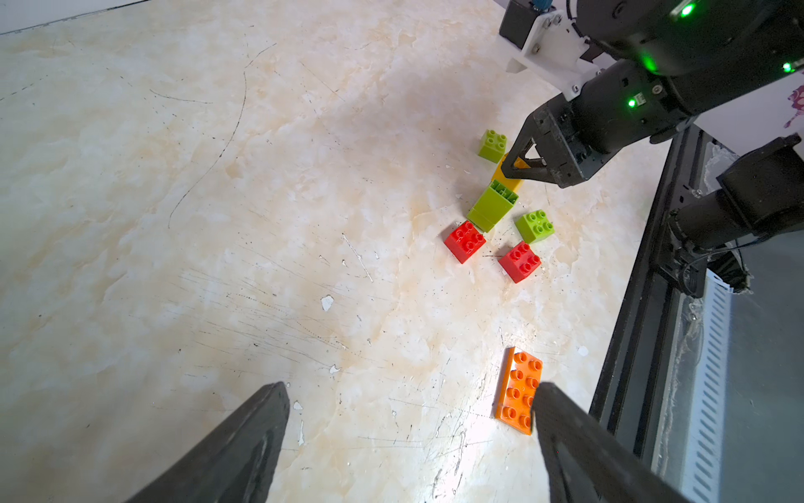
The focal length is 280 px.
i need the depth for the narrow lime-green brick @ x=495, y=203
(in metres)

0.298m.

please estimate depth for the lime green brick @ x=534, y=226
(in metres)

0.337m.

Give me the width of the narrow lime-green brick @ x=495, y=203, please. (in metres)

0.031m.

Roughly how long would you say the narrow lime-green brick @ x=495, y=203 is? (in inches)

2.1in.

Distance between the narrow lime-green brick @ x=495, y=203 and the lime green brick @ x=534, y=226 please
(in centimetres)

7.3cm.

